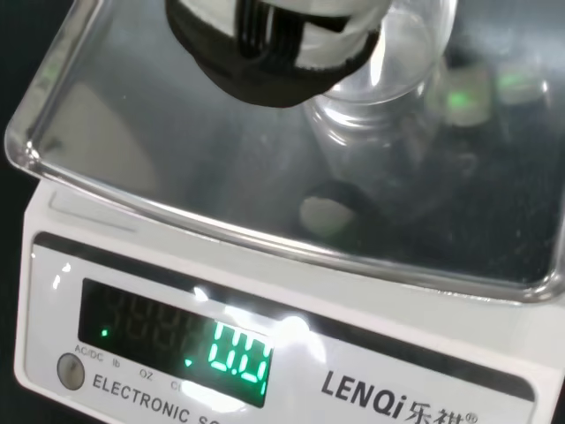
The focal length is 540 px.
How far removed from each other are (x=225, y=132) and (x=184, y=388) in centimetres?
9.0

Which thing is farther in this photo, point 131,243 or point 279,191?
point 131,243

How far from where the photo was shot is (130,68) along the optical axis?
0.194m

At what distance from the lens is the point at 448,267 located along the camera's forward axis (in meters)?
0.150

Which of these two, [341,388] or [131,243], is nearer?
[341,388]

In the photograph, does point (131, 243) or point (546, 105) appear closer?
point (546, 105)

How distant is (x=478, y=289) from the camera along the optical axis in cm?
14.7

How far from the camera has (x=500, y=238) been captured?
151mm

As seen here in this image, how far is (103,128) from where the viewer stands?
18.5 centimetres

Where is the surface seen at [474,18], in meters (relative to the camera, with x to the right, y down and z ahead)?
(0.061, -0.062, 0.174)

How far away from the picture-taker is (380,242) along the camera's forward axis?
156mm

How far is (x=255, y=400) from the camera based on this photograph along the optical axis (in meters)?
0.180

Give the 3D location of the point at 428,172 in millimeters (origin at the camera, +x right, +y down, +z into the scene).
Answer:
(43, -12, 162)

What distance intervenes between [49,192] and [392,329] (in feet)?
0.436

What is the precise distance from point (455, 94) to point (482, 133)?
1.6 centimetres

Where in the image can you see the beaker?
[387, 96]

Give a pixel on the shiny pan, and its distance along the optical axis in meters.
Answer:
(159, 167), 0.176 meters

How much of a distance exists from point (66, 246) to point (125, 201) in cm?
4.8

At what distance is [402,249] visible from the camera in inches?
6.08
